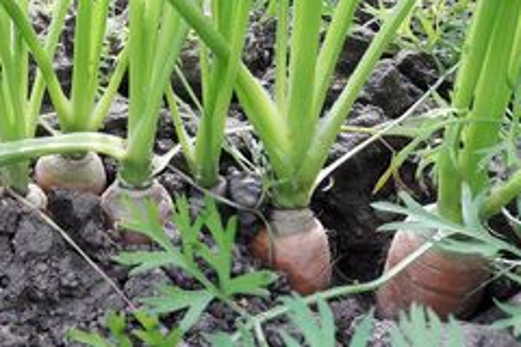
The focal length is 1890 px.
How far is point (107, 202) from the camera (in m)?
0.760
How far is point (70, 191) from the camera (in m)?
0.765
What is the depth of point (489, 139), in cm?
70.4
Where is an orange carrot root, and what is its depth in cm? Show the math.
Pixel: (430, 278)
Edge pixels: (385, 272), (485, 283)
Span in the image = √((485 − 385)² + (283 − 272)²) = 101 px
Actual span ≈ 3.9 cm
Distance from the camera = focal length × actual span ÷ span in the image = 1890 × 3.9 ÷ 101 = 73.0 cm
